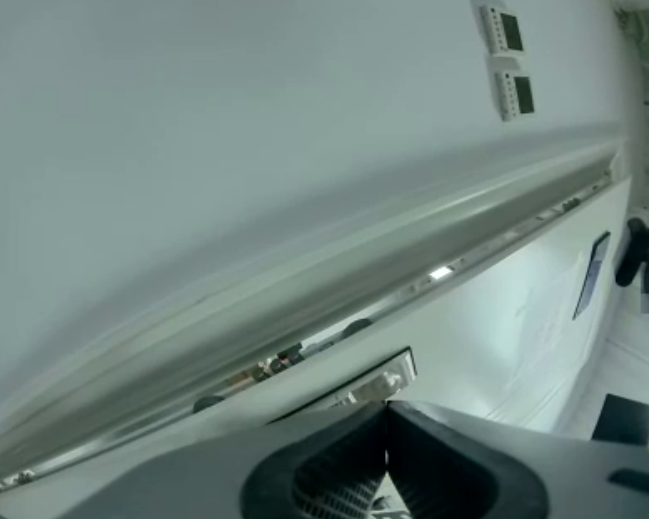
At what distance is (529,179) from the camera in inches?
12.47

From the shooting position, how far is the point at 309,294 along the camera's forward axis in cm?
28.5

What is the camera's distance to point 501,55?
0.27 meters

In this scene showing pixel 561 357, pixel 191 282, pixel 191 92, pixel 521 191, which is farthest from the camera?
pixel 561 357

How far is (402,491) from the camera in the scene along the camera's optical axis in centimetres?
8.1

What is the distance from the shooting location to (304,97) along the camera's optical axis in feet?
0.78

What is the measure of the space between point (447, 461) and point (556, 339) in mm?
712

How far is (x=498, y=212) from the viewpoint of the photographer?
0.31 meters

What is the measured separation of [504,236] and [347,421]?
0.37m

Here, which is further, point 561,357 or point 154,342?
point 561,357

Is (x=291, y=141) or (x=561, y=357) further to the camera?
(x=561, y=357)

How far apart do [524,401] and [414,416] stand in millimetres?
798

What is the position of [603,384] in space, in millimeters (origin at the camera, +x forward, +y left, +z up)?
(755, -1487, -681)

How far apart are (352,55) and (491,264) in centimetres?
32.4

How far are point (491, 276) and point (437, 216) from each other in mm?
134

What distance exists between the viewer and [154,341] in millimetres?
258

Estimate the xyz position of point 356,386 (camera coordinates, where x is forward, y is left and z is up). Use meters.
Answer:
(0.304, -0.037, -0.166)

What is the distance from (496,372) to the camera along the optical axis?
1.357 feet

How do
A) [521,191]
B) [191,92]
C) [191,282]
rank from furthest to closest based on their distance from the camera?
[521,191] > [191,282] > [191,92]

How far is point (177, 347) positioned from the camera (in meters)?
0.27

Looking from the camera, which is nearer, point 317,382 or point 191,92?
point 191,92

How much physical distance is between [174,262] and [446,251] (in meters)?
0.32

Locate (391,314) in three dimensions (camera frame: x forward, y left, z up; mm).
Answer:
(297, -81, -68)
